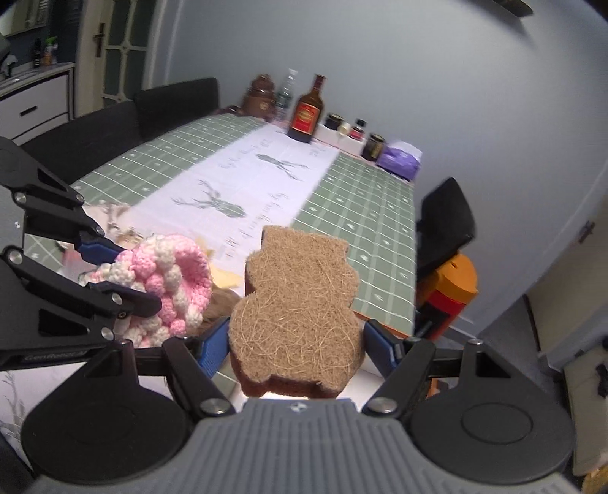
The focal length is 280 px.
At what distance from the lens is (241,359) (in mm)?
119

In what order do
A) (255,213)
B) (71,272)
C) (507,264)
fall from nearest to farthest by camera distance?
(71,272) < (255,213) < (507,264)

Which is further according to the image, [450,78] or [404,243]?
[450,78]

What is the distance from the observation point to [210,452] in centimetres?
4.1

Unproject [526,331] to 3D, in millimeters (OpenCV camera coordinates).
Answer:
(1909, 648, 1778)

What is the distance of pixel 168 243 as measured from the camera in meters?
0.174

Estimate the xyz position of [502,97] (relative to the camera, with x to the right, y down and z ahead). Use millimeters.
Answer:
(762, -596, 745)

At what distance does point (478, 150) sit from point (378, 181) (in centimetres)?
47.4

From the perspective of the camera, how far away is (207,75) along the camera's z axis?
1.053 m

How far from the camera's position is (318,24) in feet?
2.658

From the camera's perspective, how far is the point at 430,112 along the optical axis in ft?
2.949

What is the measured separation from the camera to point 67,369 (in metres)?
0.263

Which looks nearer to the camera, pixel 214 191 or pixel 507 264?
pixel 214 191

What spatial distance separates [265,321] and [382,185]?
863 millimetres

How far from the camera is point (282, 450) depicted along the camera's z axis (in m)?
0.043

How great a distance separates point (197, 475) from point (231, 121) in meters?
1.073

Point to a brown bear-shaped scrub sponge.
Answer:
(300, 304)

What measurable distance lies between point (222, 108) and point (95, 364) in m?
1.116
